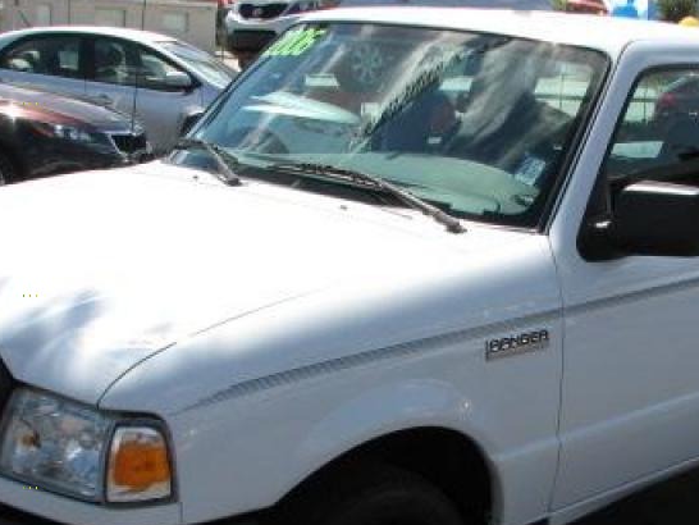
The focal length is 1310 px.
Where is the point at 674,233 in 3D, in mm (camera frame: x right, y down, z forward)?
(873, -78, 3496)

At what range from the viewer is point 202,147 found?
4403 millimetres

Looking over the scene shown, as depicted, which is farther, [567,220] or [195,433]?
[567,220]

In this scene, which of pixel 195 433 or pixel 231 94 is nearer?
pixel 195 433

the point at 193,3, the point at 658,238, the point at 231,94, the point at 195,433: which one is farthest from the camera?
the point at 193,3

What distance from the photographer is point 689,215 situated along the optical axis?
3.47m

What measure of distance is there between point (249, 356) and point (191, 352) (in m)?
0.13

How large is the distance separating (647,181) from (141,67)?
32.2 feet

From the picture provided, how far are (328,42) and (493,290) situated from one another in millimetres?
1454

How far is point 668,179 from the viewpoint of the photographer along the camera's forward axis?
4.14 m

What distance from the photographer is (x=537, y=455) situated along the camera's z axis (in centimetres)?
359

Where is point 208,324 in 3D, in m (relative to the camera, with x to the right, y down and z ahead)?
(-0.31, 0.14, 2.90)

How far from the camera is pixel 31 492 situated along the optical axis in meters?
2.81

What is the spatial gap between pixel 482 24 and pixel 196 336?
5.90 ft

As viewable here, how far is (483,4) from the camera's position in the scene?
47.0 feet

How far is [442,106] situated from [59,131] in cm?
691

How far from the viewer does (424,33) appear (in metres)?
4.28

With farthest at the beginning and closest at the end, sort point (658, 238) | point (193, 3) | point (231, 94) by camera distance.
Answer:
1. point (193, 3)
2. point (231, 94)
3. point (658, 238)

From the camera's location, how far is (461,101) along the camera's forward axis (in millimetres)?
3994

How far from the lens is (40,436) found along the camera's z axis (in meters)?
2.82

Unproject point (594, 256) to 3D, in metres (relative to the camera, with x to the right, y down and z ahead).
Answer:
(0.69, -0.02, 3.69)

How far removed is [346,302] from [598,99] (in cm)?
121

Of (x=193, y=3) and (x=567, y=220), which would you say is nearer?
(x=567, y=220)
